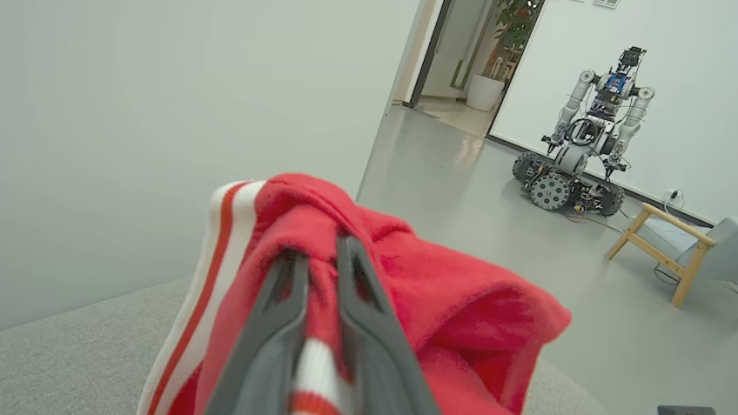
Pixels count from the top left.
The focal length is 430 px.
What distance separates the bare white wall at (x=726, y=32) from the camera in cm?
Answer:
roughly 304.7 cm
How far away does the surface at (x=547, y=43) sit from the point where this was shot in cm?
Answer:
roughly 357.3 cm
The surface at (x=21, y=11) — depth in cm?
Answer:
roughly 44.1 cm
I want to know how far the surface at (x=29, y=16) is from the camera. Give it in cm.
Answer:
roughly 44.9 cm
Which is further into the scene, the surface at (x=177, y=73) or the surface at (x=0, y=394)?
Answer:
the surface at (x=177, y=73)
